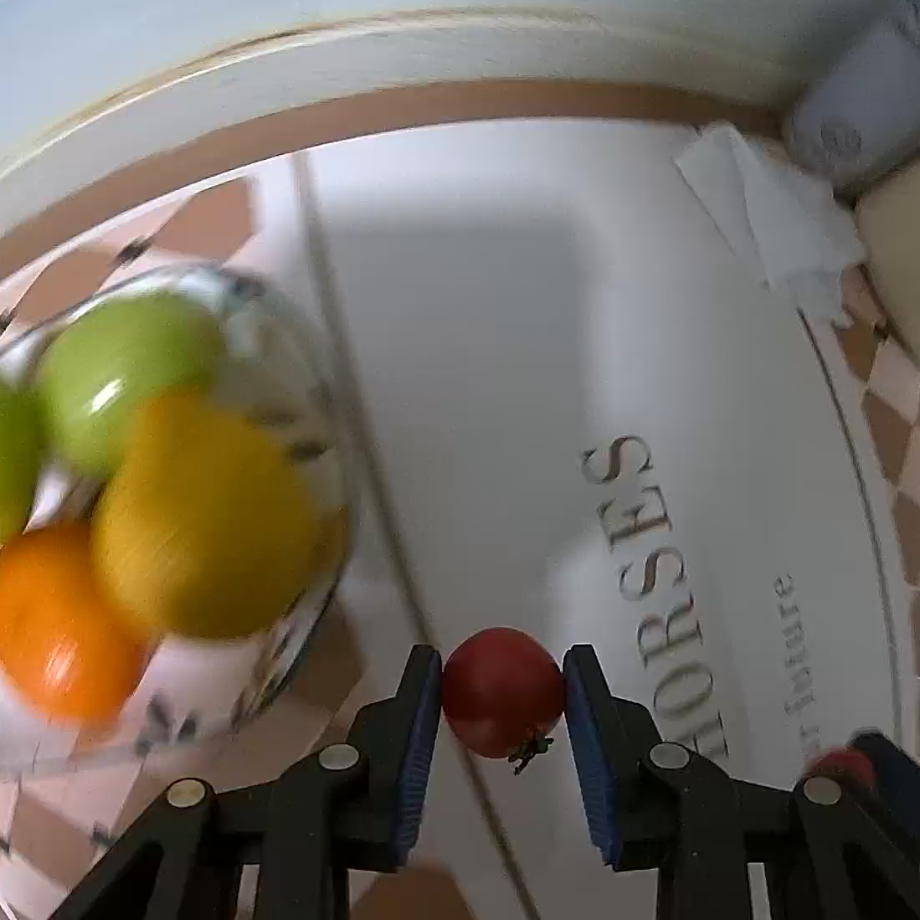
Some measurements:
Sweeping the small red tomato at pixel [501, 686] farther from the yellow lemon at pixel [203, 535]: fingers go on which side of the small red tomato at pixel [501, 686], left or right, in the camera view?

left

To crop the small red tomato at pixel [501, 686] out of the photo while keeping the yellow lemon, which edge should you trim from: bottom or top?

bottom

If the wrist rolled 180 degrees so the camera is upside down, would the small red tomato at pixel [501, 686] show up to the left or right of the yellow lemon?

left

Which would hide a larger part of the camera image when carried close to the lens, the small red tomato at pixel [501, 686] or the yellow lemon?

the yellow lemon

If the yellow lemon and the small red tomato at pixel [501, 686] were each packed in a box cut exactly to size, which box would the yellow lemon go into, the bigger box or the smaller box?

the bigger box

